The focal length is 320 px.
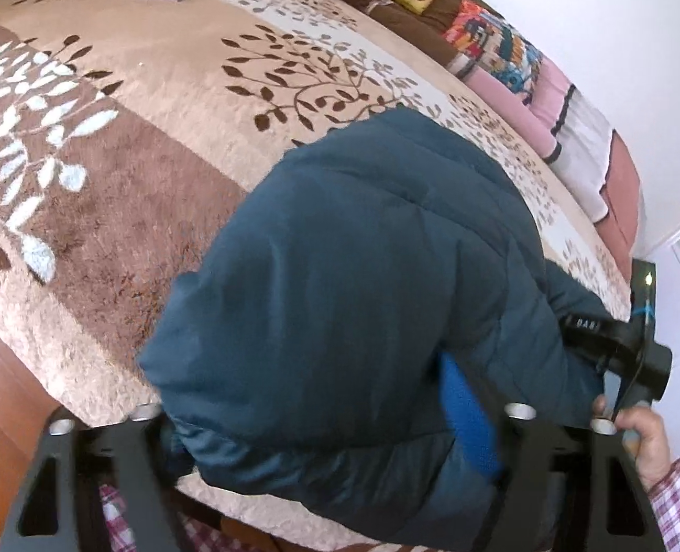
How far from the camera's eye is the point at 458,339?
126mm

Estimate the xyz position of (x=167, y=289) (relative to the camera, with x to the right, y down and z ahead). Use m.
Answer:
(-0.094, 0.008, 0.157)

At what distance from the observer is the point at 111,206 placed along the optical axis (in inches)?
6.12

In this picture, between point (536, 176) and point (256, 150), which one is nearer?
point (256, 150)

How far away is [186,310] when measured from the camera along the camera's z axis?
0.083 m

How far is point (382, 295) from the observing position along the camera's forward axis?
0.347ft

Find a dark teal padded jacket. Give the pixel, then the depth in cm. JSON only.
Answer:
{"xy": [364, 300], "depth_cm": 10.2}

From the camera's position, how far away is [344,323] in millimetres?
98

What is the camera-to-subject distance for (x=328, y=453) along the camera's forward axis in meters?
0.094

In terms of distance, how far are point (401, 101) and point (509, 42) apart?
33.36 inches

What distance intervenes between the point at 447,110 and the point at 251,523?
0.656 metres

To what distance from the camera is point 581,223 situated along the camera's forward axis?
2.494 feet

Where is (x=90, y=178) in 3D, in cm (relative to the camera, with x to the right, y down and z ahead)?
(-16.0, -6.2, 15.3)

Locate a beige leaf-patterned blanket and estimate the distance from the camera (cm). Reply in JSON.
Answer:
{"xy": [139, 143], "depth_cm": 17.9}

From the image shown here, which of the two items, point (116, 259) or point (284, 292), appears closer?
point (284, 292)

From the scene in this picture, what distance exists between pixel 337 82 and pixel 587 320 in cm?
38.4

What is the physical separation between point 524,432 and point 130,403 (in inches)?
6.47

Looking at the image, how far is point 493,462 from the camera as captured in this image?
6.6 centimetres

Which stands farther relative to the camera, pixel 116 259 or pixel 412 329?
pixel 116 259
